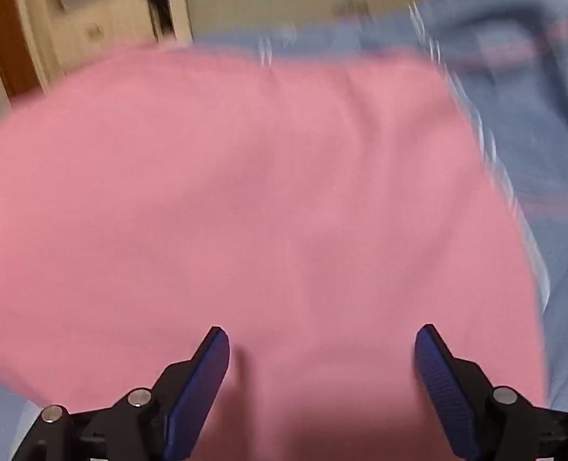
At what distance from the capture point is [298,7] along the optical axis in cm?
82.4

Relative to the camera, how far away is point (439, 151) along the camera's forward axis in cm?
18.7

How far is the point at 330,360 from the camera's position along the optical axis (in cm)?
13.1

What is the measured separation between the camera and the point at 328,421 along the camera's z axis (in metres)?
0.118

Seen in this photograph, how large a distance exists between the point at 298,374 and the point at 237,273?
0.177 feet

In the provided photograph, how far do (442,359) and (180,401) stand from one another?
0.244 feet

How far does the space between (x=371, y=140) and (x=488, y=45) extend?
1.465 ft

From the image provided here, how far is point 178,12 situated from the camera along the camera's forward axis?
2.685ft

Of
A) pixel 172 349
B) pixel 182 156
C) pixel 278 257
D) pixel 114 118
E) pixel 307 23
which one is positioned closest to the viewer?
pixel 172 349

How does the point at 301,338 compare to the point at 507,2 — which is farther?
the point at 507,2

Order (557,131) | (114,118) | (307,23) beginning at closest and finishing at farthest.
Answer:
(114,118)
(557,131)
(307,23)

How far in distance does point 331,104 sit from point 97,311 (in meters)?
0.196

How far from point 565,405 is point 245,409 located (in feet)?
0.601

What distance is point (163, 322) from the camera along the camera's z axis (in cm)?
13.8

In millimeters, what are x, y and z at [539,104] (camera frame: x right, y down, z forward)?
(395, -209, 379)

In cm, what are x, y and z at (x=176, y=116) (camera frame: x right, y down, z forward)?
(-7.9, -8.2, 21.9)

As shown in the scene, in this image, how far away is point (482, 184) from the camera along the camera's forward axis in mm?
166

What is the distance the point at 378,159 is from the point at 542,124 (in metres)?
0.377

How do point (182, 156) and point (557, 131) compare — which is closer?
point (182, 156)

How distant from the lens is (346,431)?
0.376ft

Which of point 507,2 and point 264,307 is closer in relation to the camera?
point 264,307

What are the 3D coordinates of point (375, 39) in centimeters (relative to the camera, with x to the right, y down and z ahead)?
(17.6, -39.5, 57.9)

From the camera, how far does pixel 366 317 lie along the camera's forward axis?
5.48 inches
